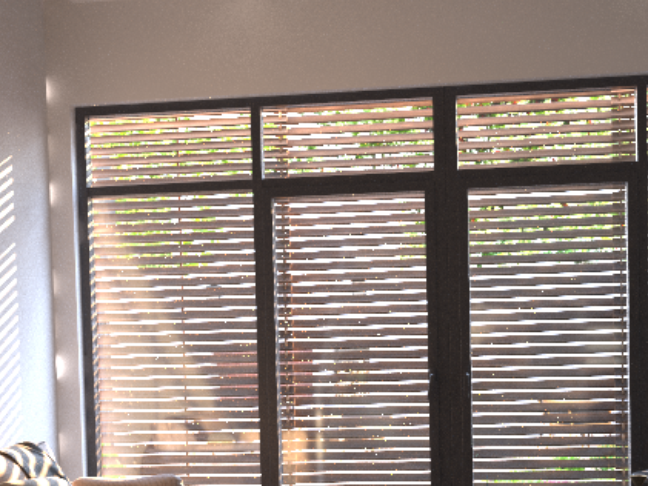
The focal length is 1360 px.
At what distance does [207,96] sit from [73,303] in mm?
1503

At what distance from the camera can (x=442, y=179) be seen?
8282 millimetres

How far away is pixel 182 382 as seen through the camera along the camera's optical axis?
8465 mm

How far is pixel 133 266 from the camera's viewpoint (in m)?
8.56

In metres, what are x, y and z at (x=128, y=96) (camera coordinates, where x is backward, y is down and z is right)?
(-8.47, -0.88, -1.19)

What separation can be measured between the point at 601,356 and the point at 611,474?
2.33ft

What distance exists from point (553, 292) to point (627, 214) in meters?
0.62

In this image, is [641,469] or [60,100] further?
[60,100]

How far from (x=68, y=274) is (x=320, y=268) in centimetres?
156

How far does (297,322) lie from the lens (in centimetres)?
840

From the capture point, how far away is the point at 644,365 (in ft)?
26.4

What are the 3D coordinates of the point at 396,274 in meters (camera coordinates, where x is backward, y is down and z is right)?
(-8.35, 0.19, 0.44)

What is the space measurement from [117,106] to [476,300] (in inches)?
98.6

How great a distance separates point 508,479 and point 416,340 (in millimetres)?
1009

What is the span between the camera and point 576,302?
8.19 metres

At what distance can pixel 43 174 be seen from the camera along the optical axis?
8389 millimetres

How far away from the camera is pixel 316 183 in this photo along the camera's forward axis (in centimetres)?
839

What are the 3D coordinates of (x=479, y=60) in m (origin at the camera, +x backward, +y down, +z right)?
(-8.21, -1.05, 0.90)

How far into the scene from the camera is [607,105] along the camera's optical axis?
827 cm
